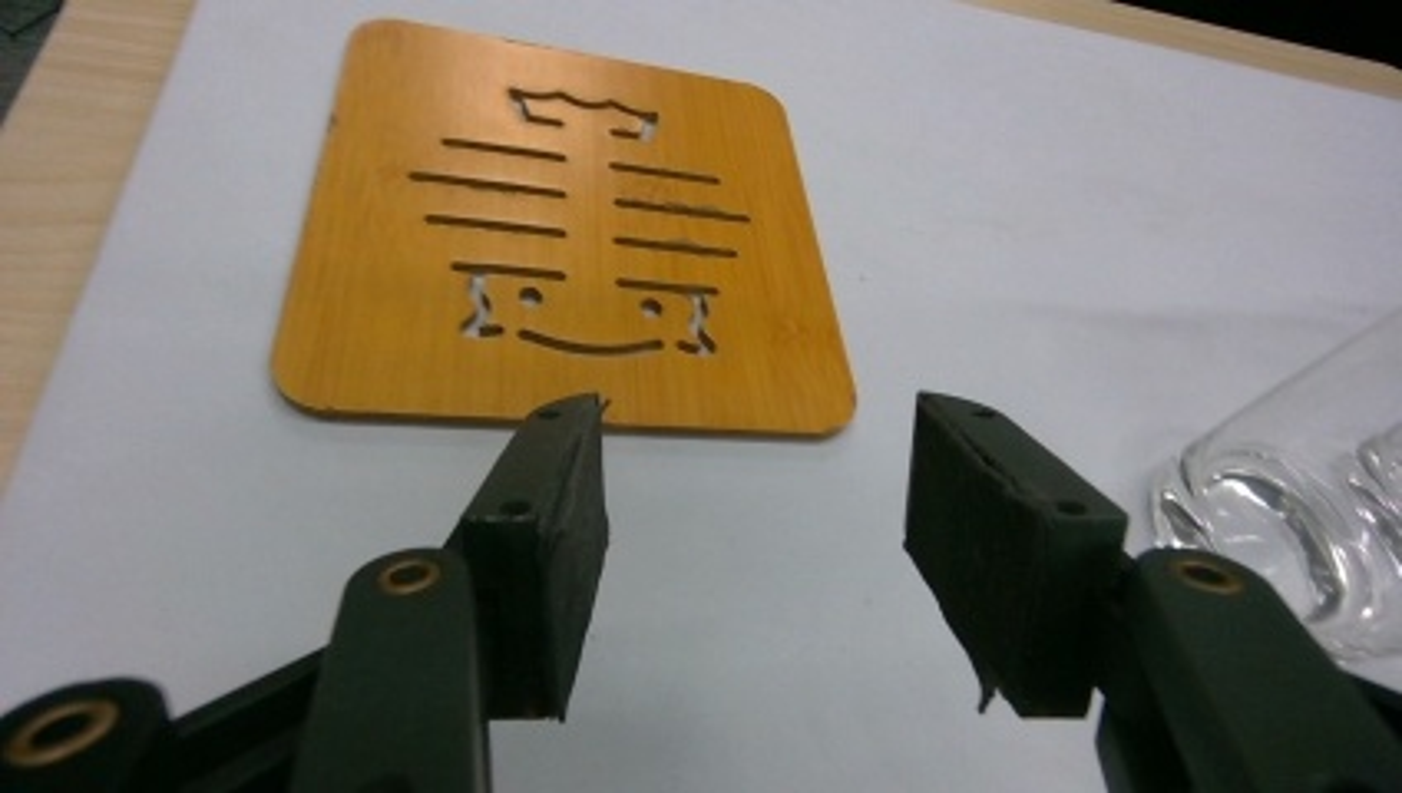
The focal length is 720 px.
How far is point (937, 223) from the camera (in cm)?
24.8
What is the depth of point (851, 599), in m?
0.165
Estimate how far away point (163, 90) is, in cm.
19.1
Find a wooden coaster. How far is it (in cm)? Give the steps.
Pixel: (557, 252)
Endpoints: (308, 216), (814, 238)
Size in pixels = √((814 - 308)² + (238 - 216)²) = 506 px
Physical size ≈ 14.0 cm
Distance from the camera = focal length · physical size / size in pixels = 720 · 14.0 / 506 = 19.9 cm
